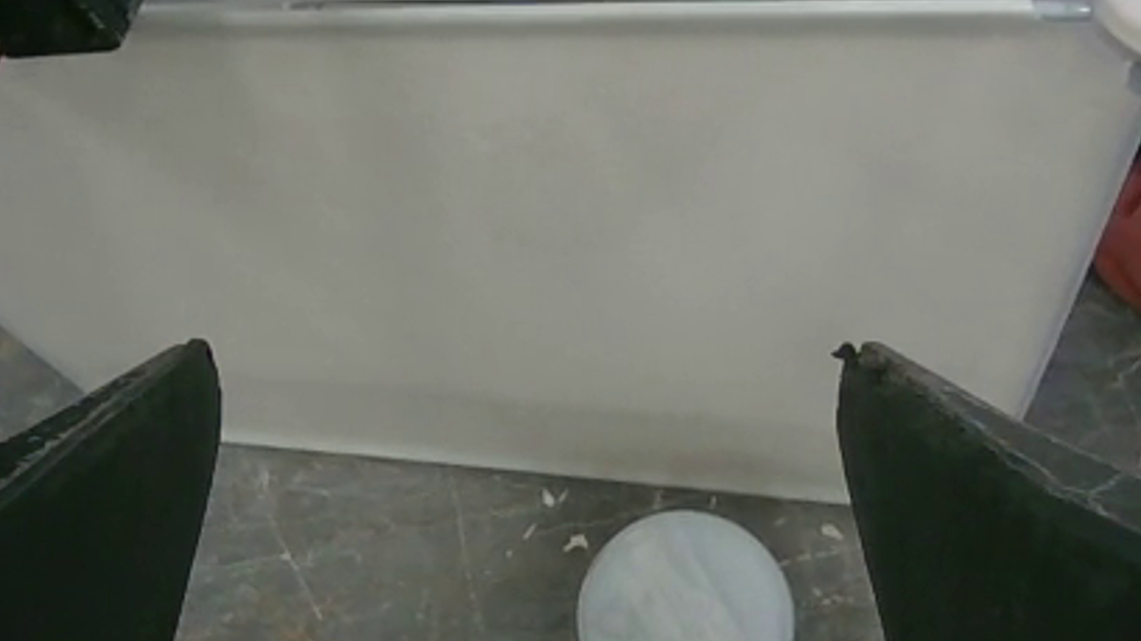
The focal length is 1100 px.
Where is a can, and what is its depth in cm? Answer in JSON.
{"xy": [683, 617], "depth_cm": 37.9}
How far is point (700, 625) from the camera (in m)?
0.38
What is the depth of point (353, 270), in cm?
36.1
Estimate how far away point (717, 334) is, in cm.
35.6
